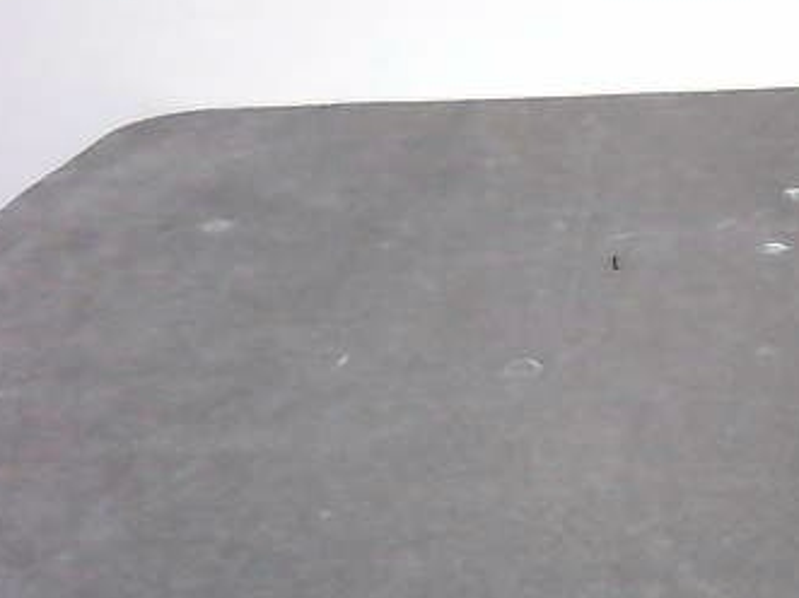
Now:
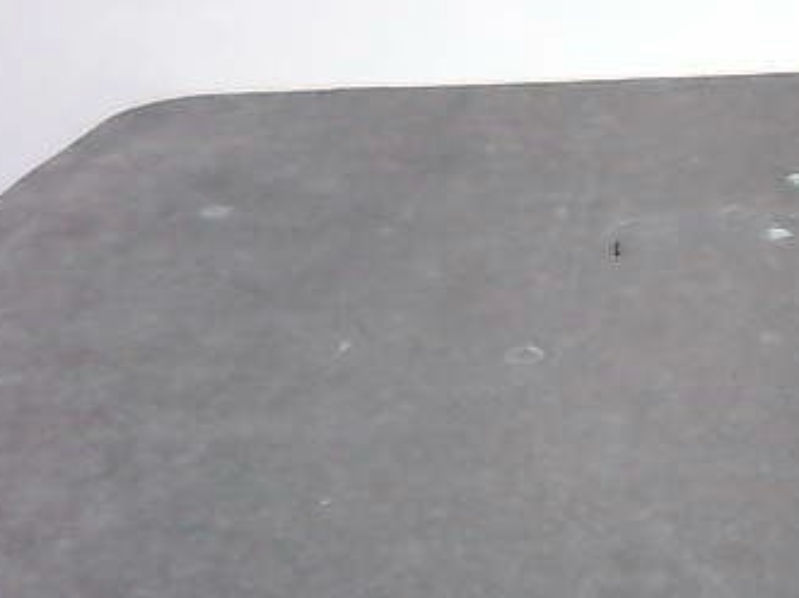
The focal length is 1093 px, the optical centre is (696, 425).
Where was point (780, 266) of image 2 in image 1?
[778, 280]
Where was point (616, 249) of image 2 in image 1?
[615, 263]
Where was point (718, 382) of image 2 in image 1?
[715, 395]
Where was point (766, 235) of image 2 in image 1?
[764, 249]
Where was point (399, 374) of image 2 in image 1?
[398, 388]
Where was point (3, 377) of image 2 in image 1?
[4, 391]
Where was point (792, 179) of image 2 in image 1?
[790, 194]
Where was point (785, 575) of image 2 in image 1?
[782, 587]
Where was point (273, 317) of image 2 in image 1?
[273, 330]
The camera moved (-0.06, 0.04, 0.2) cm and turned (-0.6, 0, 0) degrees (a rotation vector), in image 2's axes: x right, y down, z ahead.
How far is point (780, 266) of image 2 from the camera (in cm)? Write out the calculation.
Match in image 1: (778, 280)
Lens distortion: small
With the camera's turn undone = (778, 280) rotated by (0.6, 0, 0) degrees = (778, 268)
Shift in x = 778 - 780 = -2 px, too small to triangulate
Depth by eye ≈ 48.9 cm
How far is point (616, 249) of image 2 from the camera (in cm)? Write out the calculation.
Match in image 1: (615, 263)
Lens distortion: small
With the camera's turn undone = (615, 263) rotated by (0.6, 0, 0) degrees = (615, 251)
Shift in y = 251 - 249 = 2 px, too small to triangulate
Depth by eye ≈ 51.2 cm
